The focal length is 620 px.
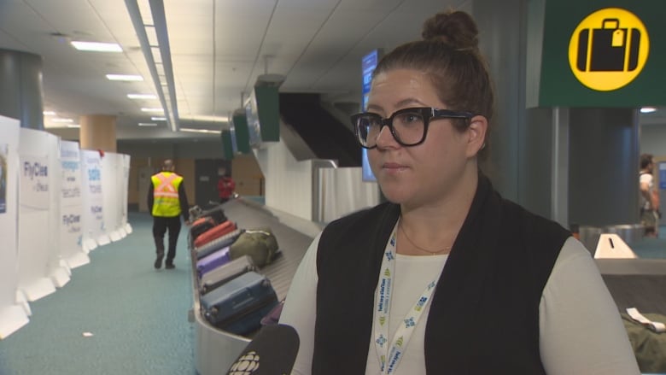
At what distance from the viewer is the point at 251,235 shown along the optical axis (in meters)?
7.49

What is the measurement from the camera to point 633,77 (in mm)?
3545

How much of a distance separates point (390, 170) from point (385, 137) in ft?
0.22

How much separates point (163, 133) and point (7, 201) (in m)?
23.3

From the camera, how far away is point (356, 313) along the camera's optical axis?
1.27 m

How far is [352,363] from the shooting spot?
1.25 metres

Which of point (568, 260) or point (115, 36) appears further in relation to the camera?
point (115, 36)

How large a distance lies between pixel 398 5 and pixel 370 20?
0.87 meters

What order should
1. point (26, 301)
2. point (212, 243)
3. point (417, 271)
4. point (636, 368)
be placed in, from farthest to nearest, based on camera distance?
point (212, 243) > point (26, 301) > point (417, 271) > point (636, 368)

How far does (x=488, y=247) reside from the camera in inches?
47.8

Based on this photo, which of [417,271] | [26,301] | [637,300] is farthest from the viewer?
[26,301]

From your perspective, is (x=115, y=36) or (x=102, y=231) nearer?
(x=115, y=36)

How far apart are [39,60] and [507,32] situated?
9.11m

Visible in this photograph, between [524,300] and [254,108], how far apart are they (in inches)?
457

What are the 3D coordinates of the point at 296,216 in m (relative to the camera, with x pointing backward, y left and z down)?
(-12.64, 0.74, 0.59)

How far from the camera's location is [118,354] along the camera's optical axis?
5359 mm

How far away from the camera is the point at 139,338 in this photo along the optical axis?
19.3 feet

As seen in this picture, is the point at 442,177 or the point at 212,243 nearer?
the point at 442,177

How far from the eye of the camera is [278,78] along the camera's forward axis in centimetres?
1137

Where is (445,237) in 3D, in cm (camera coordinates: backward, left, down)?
(-132, -24, 11)

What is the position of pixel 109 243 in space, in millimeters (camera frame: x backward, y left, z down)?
(-14320, 5168, 1304)

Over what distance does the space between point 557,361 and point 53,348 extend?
547cm

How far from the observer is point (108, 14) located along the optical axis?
7.90m
